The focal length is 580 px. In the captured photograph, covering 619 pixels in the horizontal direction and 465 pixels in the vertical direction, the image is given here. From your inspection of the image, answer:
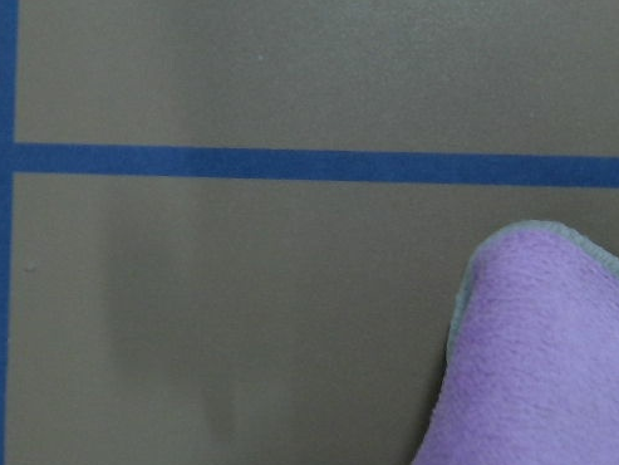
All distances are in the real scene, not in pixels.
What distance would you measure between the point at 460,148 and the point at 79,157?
0.420 feet

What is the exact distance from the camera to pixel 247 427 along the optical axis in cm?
19.6

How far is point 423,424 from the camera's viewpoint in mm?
191

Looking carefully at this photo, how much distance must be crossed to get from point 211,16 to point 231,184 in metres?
0.056

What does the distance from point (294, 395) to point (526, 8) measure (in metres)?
0.149

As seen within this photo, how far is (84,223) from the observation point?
7.89 inches

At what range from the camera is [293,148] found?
0.638ft

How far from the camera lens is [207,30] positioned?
197 millimetres

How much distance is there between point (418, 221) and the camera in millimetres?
191

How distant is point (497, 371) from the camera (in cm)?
14.4

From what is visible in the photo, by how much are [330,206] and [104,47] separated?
0.307ft

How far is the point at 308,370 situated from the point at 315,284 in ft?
0.094

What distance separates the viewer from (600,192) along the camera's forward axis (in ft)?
0.611

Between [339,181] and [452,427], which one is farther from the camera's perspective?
[339,181]

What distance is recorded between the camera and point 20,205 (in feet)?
0.664

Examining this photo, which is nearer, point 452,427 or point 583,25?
point 452,427

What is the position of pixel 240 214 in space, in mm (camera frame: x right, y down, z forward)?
(-23, -6, 196)

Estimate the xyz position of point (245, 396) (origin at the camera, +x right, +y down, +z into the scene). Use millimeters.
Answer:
(-22, 55, 196)

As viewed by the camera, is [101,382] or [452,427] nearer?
[452,427]

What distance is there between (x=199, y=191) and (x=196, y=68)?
4.1 centimetres

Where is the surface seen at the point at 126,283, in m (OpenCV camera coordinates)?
(-0.062, 0.017, 0.199)
